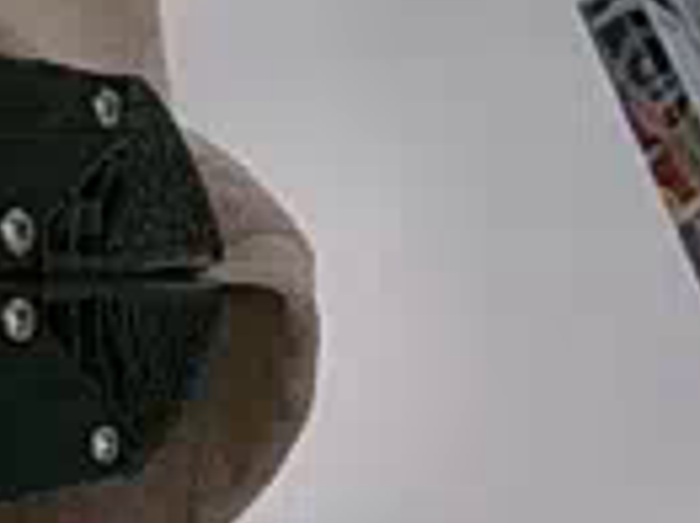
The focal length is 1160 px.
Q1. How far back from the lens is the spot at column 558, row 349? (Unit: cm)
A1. About 55.7 cm.

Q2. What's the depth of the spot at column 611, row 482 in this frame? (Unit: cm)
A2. I'd say 51.3 cm.

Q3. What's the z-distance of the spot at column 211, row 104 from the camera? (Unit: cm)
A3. It's roughly 48.2 cm from the lens.

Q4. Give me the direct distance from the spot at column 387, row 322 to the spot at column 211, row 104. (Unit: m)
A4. About 0.111 m apart.

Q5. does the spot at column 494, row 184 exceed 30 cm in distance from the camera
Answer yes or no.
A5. Yes

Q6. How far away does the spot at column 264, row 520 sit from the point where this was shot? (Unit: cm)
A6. That's 36.5 cm.

